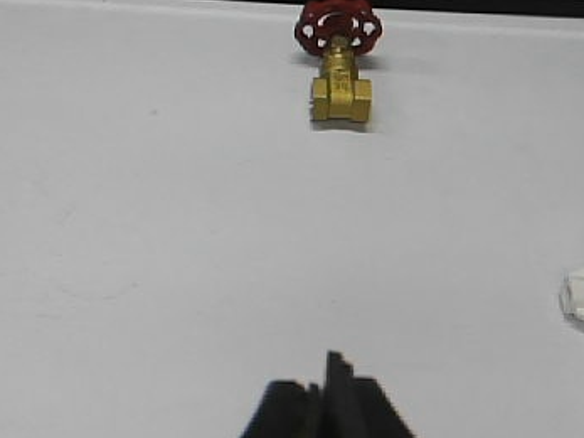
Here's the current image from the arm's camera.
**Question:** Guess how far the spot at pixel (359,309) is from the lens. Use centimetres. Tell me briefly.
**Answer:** Around 39.3 cm.

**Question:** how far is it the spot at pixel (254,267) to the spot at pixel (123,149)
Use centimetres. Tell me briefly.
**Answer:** I'd say 10.9 cm.

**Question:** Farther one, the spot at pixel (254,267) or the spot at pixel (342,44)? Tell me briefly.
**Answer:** The spot at pixel (342,44) is further away.

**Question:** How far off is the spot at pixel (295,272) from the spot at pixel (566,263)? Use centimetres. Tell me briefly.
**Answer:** ~14.0 cm

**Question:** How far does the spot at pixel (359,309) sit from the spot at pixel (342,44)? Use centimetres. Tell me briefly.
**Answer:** Estimated: 17.5 cm.

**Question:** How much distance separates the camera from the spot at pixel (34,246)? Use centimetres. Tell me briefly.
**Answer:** I'd say 40.9 cm.

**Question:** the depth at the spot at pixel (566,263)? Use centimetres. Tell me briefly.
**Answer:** Around 41.9 cm.

